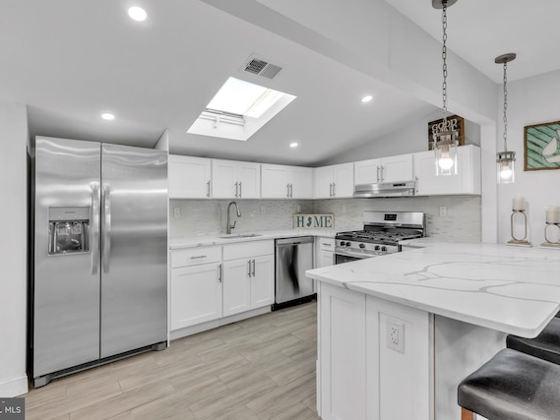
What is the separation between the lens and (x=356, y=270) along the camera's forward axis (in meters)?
1.74

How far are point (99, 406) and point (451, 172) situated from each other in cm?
279

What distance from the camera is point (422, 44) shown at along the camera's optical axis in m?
2.00

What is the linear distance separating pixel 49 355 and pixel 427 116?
454cm

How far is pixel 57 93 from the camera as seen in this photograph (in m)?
2.09

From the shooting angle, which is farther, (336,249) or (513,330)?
(336,249)

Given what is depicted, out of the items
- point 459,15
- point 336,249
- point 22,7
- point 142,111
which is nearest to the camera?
point 22,7

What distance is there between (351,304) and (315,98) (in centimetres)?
210

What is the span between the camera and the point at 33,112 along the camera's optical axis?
2.26 metres

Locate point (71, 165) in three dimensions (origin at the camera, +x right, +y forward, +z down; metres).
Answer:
(-1.69, 2.31, -0.36)

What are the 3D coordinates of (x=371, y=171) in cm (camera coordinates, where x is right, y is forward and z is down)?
(120, 388, -51)

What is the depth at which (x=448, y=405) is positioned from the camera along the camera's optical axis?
1.30 metres

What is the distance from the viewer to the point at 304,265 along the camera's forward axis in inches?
157

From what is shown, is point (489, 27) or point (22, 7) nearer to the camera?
point (22, 7)

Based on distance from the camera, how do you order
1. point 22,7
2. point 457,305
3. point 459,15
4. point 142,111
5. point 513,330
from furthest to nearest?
point 142,111, point 459,15, point 22,7, point 457,305, point 513,330

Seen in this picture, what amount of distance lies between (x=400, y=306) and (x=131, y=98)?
2386 mm

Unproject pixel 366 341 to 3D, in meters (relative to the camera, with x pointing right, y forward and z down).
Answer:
(0.43, 1.48, 0.66)

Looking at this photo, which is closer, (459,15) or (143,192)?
(459,15)

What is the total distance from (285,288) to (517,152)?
2921mm

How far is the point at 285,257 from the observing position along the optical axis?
3813mm

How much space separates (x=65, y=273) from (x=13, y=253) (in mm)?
368

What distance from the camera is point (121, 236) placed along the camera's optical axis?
2526mm

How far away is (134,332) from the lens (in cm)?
260
